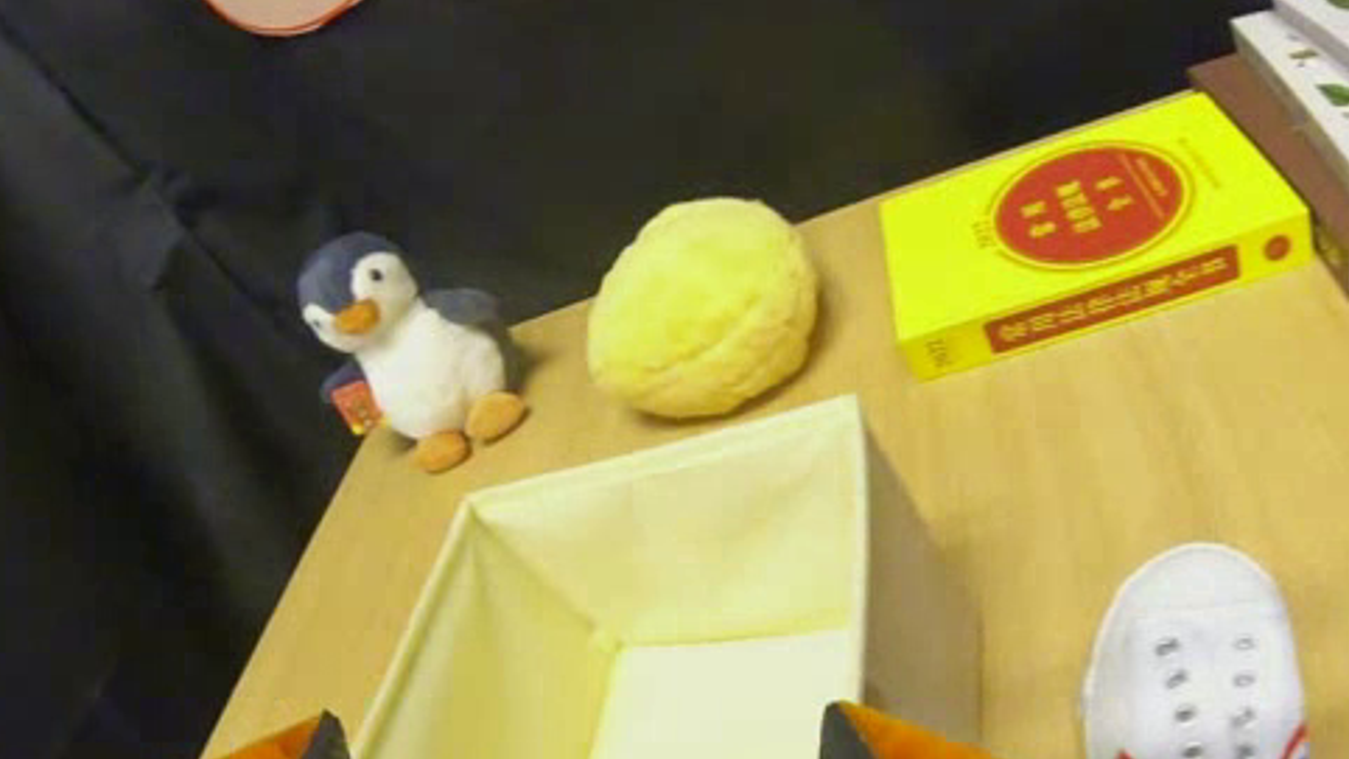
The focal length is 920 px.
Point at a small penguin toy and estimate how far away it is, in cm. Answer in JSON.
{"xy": [424, 340], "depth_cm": 73.6}
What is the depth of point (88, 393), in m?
1.002
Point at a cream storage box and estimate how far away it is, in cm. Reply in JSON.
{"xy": [687, 592], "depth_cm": 41.9}
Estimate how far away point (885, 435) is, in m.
0.529
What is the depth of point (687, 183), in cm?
86.8
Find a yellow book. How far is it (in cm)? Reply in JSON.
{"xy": [1134, 214], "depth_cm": 48.1}
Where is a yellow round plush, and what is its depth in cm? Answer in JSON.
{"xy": [712, 284], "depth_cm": 57.5}
